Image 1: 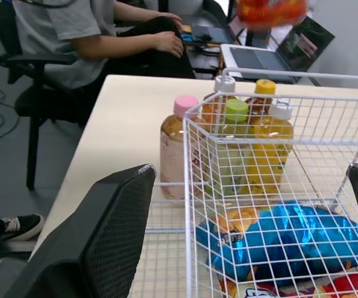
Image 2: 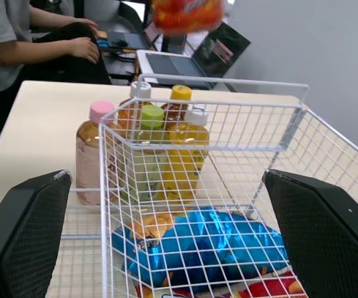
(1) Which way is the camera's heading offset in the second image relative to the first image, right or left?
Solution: right
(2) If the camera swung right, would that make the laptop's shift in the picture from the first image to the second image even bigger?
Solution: yes
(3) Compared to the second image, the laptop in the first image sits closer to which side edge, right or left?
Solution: right
